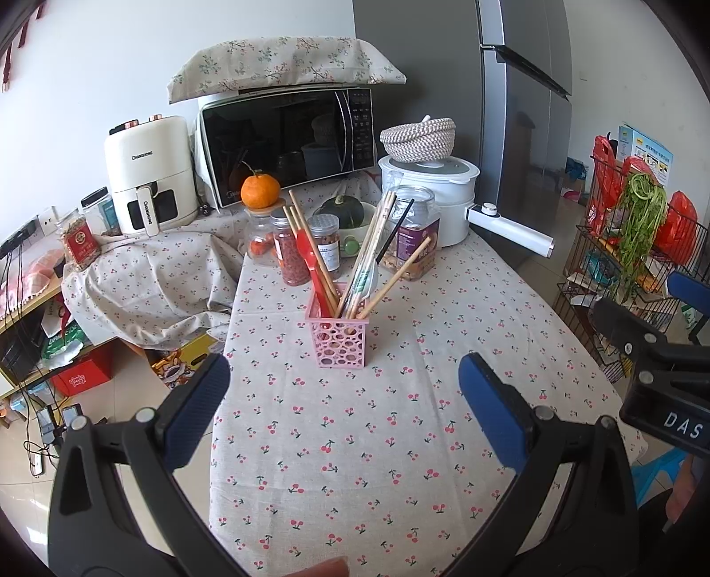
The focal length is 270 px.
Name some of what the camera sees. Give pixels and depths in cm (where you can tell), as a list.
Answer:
- red utensil [313,275]: 35.8 cm
- black chopstick [394,231]
- cherry-print tablecloth [355,465]: 25.7 cm

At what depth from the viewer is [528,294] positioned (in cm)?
45.6

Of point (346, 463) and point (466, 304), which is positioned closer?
point (346, 463)

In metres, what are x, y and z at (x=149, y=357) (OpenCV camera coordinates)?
(-0.541, 0.218, 0.600)

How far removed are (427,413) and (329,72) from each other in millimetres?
711

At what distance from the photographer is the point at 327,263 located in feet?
1.68

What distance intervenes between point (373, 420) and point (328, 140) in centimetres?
63.7

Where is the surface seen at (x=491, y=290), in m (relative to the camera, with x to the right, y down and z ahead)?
(0.292, 0.023, 0.479)

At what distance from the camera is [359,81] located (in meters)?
0.57

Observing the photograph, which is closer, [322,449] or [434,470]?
[434,470]

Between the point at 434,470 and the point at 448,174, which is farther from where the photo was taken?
the point at 448,174

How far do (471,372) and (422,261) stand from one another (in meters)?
0.43

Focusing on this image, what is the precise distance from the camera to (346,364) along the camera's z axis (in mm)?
371

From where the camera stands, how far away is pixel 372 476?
9.61 inches

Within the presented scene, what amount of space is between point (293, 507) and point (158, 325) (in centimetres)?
59.4

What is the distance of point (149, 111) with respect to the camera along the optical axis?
579mm

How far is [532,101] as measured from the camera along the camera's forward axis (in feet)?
1.75

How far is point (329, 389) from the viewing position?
348 mm
